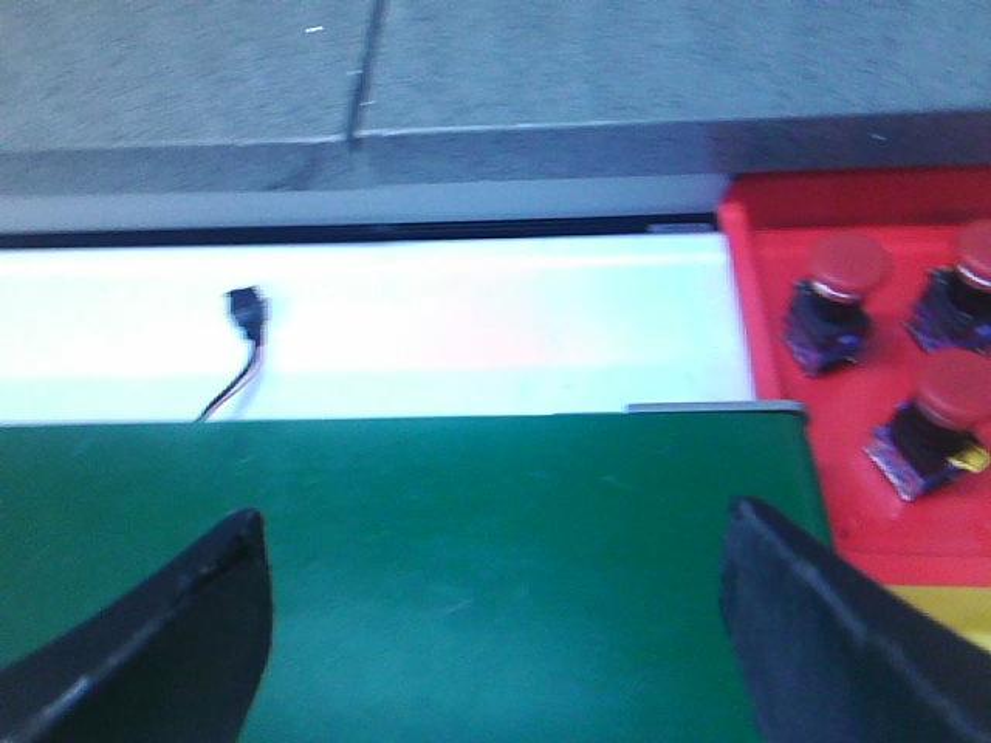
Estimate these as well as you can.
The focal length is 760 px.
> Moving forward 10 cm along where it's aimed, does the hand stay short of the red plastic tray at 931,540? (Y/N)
Y
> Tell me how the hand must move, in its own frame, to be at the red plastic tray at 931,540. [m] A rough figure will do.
Shift 0.20 m right, 0.14 m down and 0.21 m forward.
